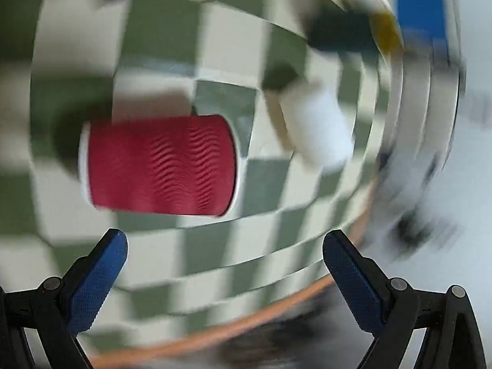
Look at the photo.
the red cup aperture needed = 7 centimeters
the red cup camera distance = 16 centimeters
